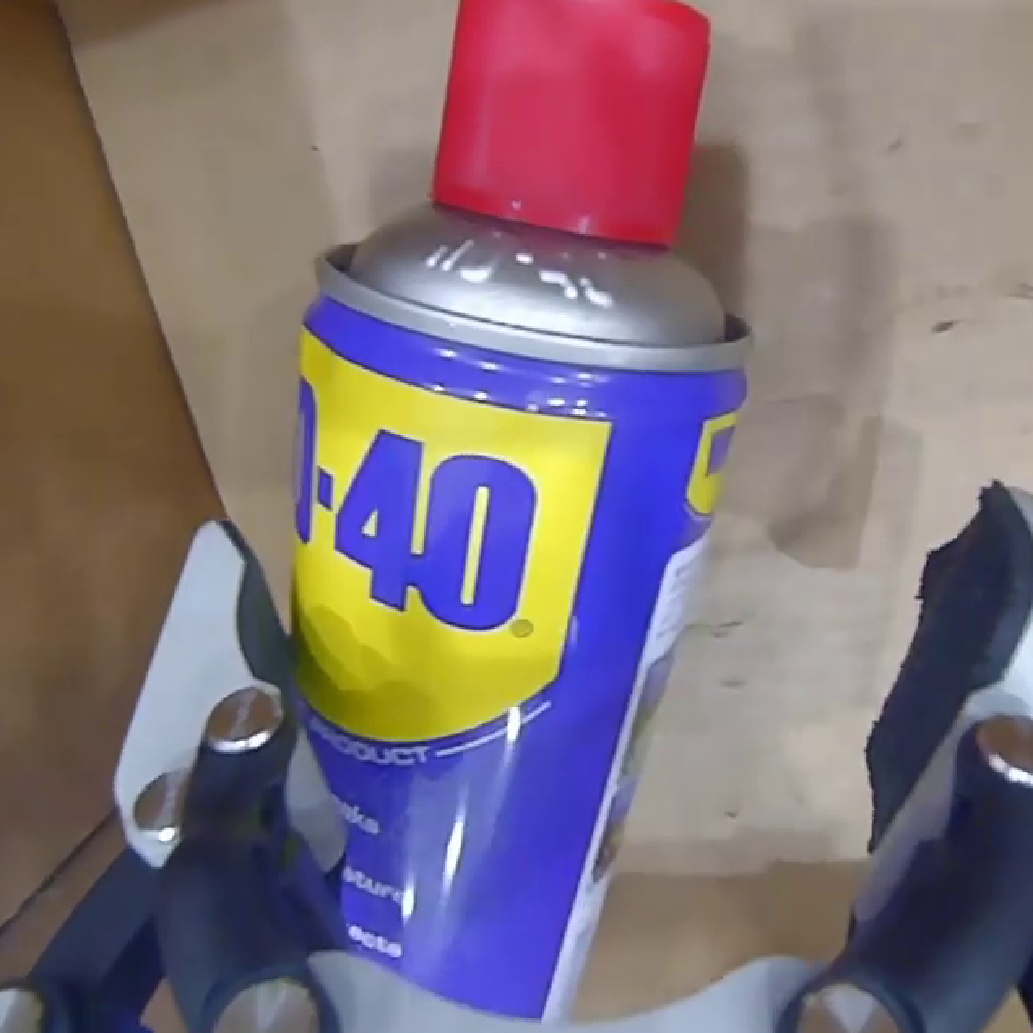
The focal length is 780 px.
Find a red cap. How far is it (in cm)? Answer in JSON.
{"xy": [572, 88], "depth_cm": 8.4}
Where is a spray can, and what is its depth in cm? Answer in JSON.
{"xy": [522, 385], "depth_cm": 8.3}
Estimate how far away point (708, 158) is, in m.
0.13
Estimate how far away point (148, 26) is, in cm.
13.6
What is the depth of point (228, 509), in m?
0.17
